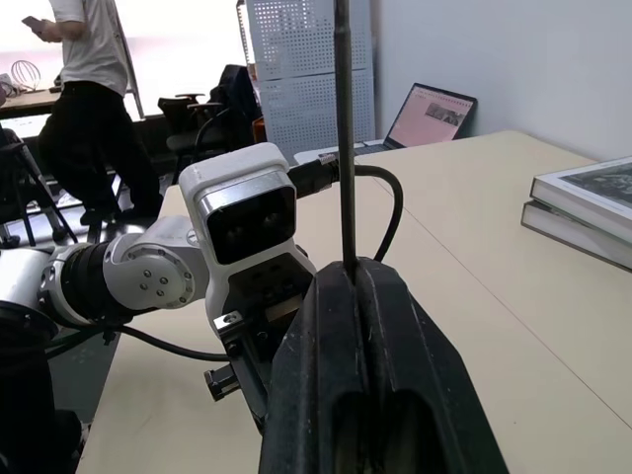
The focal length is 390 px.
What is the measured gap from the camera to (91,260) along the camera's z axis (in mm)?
282

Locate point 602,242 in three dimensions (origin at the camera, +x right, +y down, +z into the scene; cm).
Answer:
(32.3, -0.1, 43.2)

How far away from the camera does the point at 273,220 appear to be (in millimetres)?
178

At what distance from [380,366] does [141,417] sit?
0.321 meters

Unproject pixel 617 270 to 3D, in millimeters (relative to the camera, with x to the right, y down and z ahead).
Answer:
(330, 29, 420)

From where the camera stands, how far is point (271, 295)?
0.198 metres

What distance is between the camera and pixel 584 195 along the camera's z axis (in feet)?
1.477

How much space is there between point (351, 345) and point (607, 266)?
0.485 meters

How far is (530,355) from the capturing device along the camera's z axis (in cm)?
33.4

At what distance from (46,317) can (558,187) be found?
21.64 inches

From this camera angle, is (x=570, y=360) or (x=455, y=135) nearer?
(x=570, y=360)

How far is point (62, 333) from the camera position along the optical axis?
305 mm

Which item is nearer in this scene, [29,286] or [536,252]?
[29,286]

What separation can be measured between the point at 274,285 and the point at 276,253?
0.066 feet

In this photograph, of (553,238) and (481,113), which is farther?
(481,113)

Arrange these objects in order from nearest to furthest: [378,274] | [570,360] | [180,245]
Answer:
[378,274], [180,245], [570,360]

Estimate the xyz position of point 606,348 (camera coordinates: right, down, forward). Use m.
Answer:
(0.251, 0.090, 0.332)

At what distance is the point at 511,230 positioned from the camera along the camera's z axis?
514 mm

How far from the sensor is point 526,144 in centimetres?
78.4

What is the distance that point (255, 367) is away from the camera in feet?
0.589

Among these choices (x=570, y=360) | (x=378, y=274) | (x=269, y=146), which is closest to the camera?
(x=378, y=274)

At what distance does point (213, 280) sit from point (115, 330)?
0.153 metres

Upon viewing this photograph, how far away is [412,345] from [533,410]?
289 mm
